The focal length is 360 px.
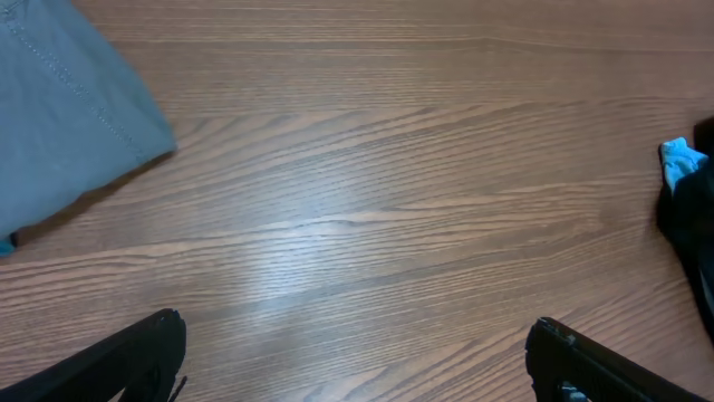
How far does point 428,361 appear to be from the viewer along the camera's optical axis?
1.269 ft

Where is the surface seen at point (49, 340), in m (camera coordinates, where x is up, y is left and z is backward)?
(-0.114, 0.256, -0.297)

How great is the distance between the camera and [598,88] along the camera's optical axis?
56.2 cm

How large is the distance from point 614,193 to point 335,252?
16.69 inches

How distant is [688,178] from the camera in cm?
52.1

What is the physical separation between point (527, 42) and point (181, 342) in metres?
0.600

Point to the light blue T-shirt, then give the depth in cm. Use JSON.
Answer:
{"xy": [677, 160], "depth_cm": 55.4}

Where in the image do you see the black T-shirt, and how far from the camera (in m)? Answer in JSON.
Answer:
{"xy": [695, 228], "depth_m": 0.500}

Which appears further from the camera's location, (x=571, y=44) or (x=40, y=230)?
(x=571, y=44)

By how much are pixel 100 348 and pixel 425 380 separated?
0.371m

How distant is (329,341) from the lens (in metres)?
0.362

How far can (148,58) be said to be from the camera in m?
0.371

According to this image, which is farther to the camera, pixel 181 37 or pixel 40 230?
pixel 181 37

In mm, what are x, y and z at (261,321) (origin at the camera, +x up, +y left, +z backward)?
(-114, 93, -347)

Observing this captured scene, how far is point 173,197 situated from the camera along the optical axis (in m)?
0.349

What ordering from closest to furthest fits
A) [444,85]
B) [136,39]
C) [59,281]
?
[59,281]
[136,39]
[444,85]

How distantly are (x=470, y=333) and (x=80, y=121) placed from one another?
425 millimetres

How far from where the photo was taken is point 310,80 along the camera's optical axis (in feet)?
1.376

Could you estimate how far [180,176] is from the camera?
1.164 ft
